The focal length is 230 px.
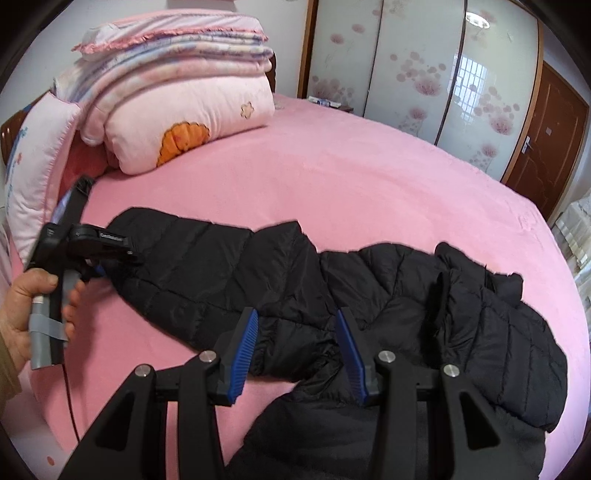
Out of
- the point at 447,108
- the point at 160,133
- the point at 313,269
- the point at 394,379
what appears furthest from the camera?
the point at 447,108

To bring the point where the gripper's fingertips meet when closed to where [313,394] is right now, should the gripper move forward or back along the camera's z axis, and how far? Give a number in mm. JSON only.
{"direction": "forward", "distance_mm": 36}

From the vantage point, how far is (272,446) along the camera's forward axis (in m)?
0.132

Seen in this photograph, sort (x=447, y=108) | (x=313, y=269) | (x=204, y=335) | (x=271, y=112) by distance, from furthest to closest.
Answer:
(x=447, y=108) > (x=271, y=112) > (x=313, y=269) > (x=204, y=335)

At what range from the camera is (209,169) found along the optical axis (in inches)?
19.37

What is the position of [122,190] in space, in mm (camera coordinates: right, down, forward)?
(-431, -157, 422)

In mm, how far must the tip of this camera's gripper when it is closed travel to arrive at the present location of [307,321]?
79

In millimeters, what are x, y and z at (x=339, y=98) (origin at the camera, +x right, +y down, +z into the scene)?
(399, -1430, 1683)

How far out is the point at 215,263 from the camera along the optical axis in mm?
258

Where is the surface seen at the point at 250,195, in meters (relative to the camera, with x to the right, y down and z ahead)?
(-0.090, -0.115, 0.428)

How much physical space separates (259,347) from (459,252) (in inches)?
13.18

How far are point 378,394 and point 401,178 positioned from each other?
2.100ft

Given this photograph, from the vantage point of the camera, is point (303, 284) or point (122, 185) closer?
point (303, 284)

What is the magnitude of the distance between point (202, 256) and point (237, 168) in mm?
316

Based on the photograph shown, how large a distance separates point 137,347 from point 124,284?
0.087 m

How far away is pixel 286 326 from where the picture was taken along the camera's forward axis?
0.645ft

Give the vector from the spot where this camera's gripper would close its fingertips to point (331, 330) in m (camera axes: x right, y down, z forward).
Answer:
(0.033, 0.037, 0.077)

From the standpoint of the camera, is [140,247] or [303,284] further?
[140,247]

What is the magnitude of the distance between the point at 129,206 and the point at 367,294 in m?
0.487

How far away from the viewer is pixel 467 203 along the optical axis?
1.801 ft

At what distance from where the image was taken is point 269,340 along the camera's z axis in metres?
0.191

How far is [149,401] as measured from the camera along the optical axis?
4.9 cm

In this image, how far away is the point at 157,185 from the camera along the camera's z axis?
436mm

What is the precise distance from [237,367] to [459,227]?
0.564 meters

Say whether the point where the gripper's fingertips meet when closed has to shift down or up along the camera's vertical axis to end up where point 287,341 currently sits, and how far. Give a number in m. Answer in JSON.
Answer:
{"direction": "down", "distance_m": 0.042}

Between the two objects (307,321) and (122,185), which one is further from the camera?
(122,185)

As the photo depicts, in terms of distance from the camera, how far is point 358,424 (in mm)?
142
